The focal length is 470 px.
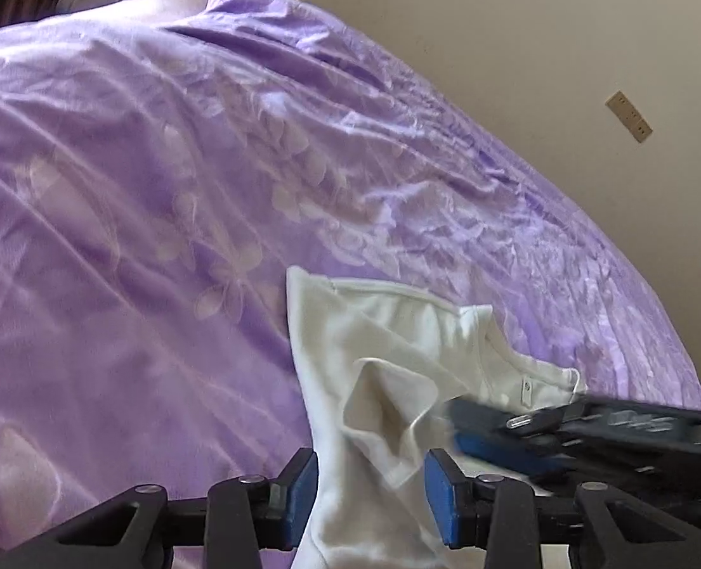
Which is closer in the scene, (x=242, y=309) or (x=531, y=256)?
(x=242, y=309)

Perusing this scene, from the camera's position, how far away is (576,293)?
2.568 feet

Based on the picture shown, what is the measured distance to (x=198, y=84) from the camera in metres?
0.359

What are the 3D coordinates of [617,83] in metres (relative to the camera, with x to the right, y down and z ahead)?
(1.071, -0.868, 1.607)

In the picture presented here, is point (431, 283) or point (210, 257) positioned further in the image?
point (431, 283)

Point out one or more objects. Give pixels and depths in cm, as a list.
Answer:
- purple bedspread [88,209]: 22.8 cm

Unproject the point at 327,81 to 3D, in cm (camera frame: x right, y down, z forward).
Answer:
(-3.3, -27.3, 59.5)

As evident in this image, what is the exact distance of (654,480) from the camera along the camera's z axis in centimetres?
14.9

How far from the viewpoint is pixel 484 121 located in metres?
1.781

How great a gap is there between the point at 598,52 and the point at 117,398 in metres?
2.011

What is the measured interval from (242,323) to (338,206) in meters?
0.191

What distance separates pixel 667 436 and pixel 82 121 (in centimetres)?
34.4

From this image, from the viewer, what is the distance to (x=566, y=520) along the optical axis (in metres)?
0.080

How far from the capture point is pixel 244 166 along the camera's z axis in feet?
1.190

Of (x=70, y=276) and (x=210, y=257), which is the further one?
(x=210, y=257)

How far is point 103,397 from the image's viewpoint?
18.0 cm

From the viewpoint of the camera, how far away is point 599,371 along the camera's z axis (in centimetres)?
59.2

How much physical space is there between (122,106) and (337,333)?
0.218 meters
